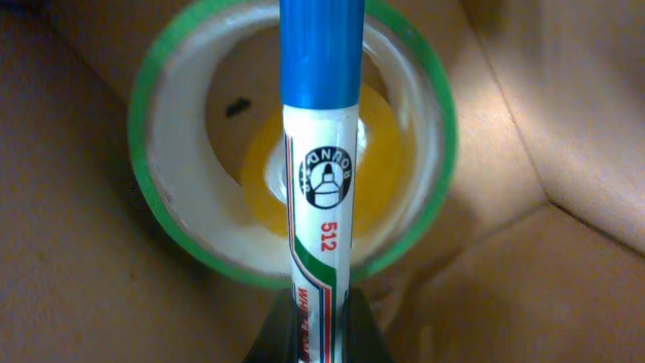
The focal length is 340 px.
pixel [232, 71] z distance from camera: 13 centimetres
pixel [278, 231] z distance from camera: 12 centimetres
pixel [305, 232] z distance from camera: 7 centimetres
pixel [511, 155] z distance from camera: 15 centimetres
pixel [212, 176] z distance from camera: 13 centimetres
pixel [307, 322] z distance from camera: 8 centimetres
